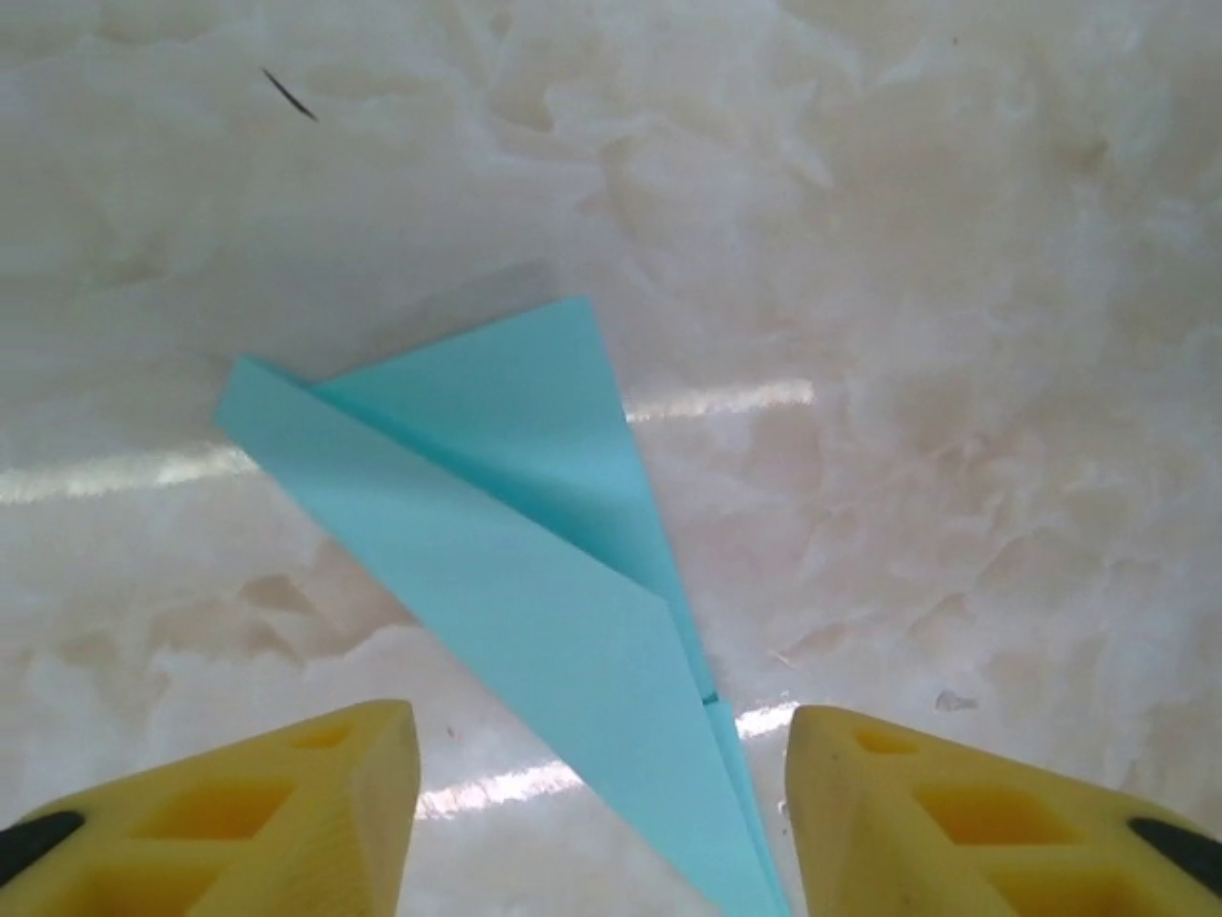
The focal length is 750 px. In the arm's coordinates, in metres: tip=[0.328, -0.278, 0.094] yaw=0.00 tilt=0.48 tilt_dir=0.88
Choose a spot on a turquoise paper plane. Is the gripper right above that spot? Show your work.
Turquoise paper plane: pixel (472, 467)
Going straight down, the gripper lands at: (491, 586)
Gap right in the image ~ -0.004 m
Gap up in the image ~ 0.027 m
Image right, in the arm's axes = (cos(yaw), sin(yaw)) = (cos(0.00), sin(0.00)) = (1.000, 0.000)
Image up, in the arm's axes = (-sin(yaw), cos(yaw)) = (0.000, 1.000)
Move = gap right * image right + gap up * image up = -0.004 * (1.000, 0.000) + 0.027 * (0.000, 1.000) = (-0.004, 0.027) m
New position = tip + move = (0.328, -0.278) + (-0.004, 0.027) = (0.324, -0.251) m
Distance to move = sqrt((-0.004)**2 + 0.027**2) = 0.027 m
Lined up (within 0.02 m)? 0.027 >= 0.02, so no
